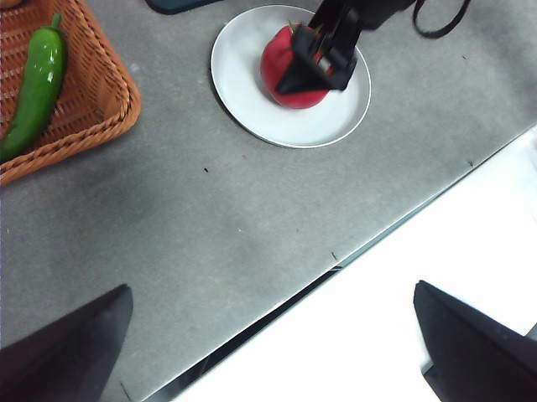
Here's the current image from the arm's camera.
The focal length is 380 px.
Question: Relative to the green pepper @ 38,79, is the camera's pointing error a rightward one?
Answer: yes

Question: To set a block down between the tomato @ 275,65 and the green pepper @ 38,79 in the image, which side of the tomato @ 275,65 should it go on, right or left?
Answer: left

